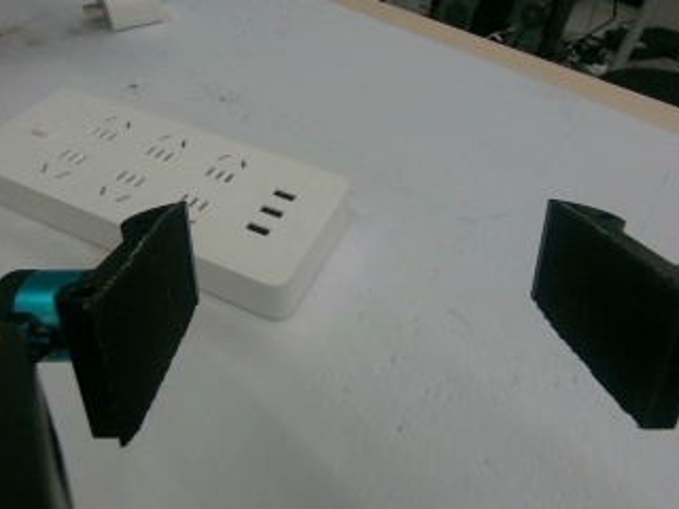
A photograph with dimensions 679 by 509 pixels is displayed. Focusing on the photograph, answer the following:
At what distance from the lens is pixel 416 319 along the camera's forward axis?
232 mm

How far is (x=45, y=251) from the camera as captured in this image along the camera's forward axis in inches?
9.83

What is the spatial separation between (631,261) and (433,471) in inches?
5.23

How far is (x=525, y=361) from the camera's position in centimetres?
21.9

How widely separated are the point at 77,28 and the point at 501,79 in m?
0.39

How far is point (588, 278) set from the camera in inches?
3.73

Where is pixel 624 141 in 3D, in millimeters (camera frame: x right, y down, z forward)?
(208, -83, 339)

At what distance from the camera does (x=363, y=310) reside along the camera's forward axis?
23.5 cm

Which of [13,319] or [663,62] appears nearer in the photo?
[13,319]

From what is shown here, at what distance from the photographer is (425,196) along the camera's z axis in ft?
0.96

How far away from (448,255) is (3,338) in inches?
8.85

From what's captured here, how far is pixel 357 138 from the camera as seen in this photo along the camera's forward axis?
32.9 cm

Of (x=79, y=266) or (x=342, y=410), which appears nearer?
(x=342, y=410)

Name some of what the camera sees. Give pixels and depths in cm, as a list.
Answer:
- strip [155, 191]: 24.2 cm

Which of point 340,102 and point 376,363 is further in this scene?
point 340,102

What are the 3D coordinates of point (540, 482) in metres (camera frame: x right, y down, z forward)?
(0.079, 0.091, 0.183)

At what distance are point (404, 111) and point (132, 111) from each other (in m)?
0.19

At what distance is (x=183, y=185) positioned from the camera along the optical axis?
24.6cm
